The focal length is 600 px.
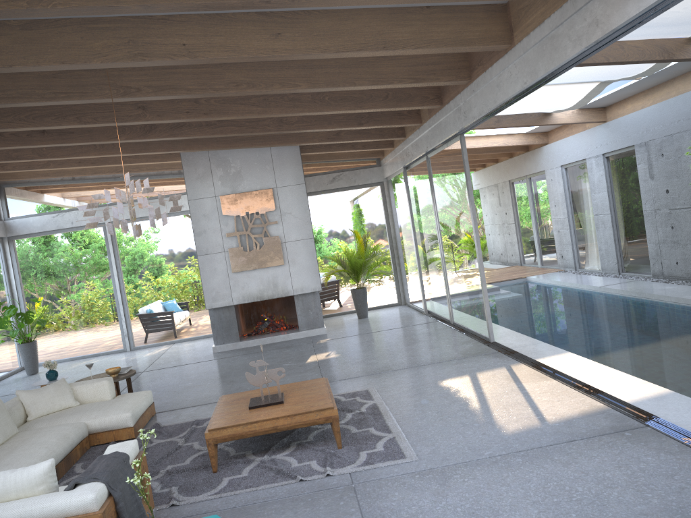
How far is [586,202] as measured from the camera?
1311 cm

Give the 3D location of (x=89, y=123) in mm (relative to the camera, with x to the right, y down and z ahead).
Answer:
(-3114, -1653, 7277)

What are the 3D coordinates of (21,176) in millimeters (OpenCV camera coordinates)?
(-6237, -1590, 11511)

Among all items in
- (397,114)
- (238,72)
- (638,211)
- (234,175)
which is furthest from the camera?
(638,211)

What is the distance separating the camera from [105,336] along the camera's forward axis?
484 inches

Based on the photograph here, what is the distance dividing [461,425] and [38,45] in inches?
185

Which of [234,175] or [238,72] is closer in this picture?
[238,72]

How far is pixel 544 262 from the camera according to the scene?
15762mm

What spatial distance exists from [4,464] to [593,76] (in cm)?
847

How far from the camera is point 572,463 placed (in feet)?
12.7

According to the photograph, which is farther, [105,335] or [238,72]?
[105,335]

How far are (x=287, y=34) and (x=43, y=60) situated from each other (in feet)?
6.69

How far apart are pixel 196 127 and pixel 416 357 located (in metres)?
4.46

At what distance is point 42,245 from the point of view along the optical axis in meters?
12.1

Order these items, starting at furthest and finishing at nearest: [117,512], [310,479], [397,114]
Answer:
[397,114]
[310,479]
[117,512]

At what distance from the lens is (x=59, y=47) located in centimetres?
498

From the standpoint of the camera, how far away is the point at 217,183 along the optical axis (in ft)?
34.0

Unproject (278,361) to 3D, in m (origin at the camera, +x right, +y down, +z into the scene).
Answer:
(-0.99, 1.50, 8.79)

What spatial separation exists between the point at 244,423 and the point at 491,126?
8748mm

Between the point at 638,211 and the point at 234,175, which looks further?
the point at 638,211

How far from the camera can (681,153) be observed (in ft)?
31.9

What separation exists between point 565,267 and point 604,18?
1124 centimetres

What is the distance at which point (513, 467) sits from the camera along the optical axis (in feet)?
13.0
